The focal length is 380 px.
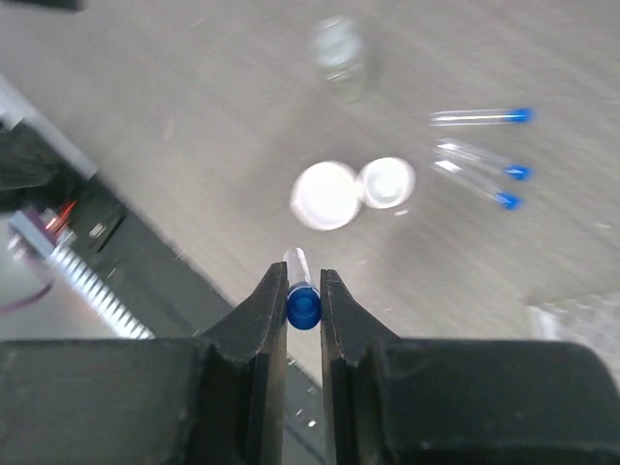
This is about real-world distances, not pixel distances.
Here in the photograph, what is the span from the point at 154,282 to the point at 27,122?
278mm

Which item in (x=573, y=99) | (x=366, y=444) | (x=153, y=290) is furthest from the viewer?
(x=153, y=290)

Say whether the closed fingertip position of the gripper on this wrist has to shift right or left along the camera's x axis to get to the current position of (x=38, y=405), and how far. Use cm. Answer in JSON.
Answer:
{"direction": "left", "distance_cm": 1.9}

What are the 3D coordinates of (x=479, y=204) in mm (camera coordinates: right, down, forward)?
(157, -26, 354)

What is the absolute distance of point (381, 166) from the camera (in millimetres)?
345

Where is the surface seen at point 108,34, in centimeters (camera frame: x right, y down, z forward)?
(-24.9, -24.2, 45.8)

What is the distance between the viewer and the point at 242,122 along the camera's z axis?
0.41m

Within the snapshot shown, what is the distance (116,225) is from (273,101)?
0.782 ft

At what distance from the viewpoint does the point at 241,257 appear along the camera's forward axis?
416 millimetres

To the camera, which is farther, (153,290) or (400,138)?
(153,290)

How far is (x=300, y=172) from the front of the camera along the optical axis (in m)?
0.40

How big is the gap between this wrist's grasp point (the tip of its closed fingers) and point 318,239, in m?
0.24

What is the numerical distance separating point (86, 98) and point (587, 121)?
545 mm

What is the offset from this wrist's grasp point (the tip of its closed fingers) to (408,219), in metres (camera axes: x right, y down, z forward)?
(0.097, -0.030, 0.221)

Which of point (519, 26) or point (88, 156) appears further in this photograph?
point (88, 156)

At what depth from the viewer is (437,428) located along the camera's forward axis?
2.9cm

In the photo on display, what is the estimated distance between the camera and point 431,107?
36.4cm

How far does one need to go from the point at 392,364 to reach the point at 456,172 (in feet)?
1.17

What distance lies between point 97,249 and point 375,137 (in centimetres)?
35.3

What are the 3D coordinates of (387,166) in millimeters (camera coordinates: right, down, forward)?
(68, -60, 344)

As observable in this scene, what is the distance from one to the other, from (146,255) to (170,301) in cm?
6.3

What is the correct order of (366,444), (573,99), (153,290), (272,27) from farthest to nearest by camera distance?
1. (153,290)
2. (272,27)
3. (573,99)
4. (366,444)

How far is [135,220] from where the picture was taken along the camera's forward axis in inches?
17.72

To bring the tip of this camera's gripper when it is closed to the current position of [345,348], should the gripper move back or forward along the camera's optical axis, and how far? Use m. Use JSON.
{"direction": "back", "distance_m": 0.078}

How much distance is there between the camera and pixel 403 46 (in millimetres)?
370

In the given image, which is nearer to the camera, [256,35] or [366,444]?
[366,444]

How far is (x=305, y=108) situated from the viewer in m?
0.40
